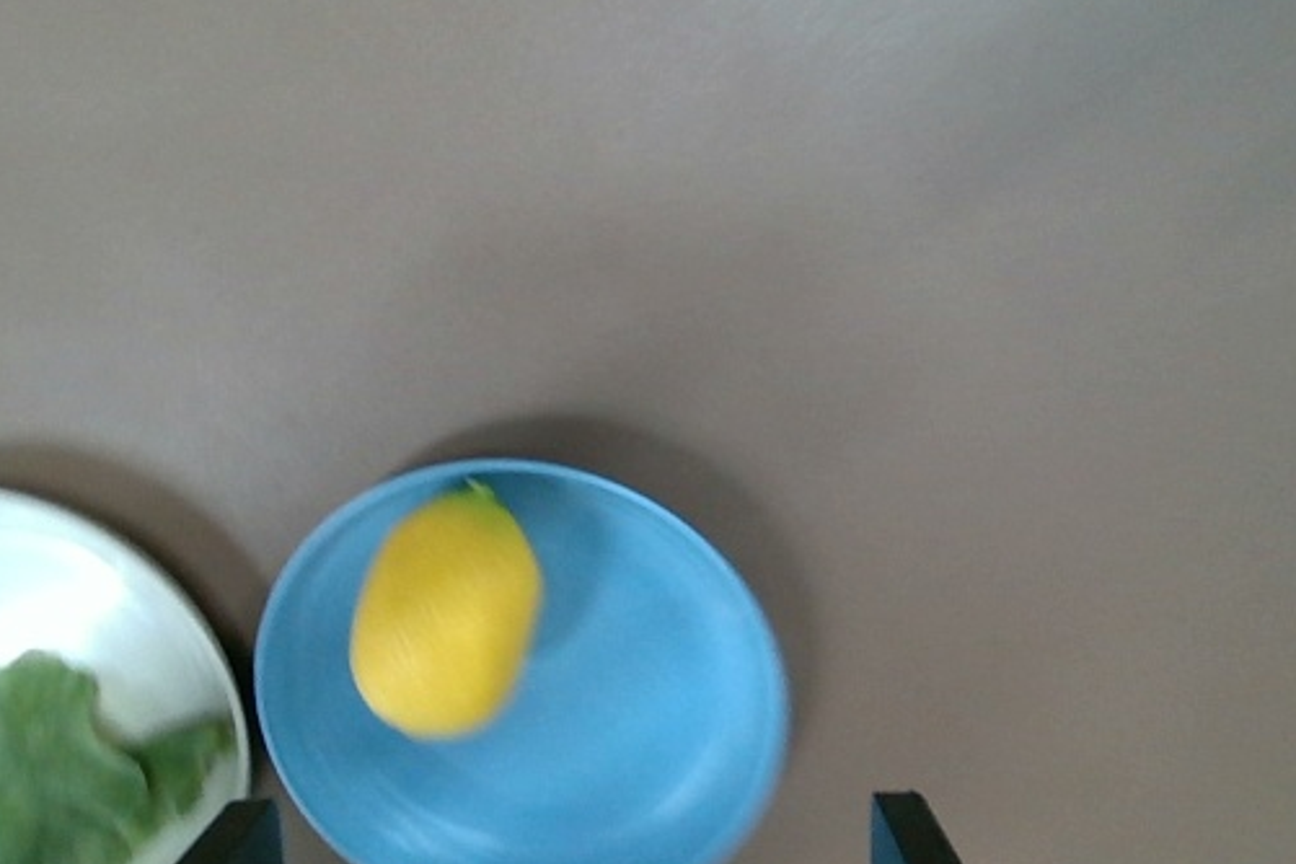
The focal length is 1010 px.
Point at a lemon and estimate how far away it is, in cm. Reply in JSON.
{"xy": [451, 585], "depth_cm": 33.7}
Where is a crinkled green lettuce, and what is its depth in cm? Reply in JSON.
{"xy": [37, 803], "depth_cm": 41.4}
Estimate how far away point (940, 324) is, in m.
0.357
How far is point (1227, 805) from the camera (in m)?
0.405
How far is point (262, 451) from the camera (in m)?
0.389
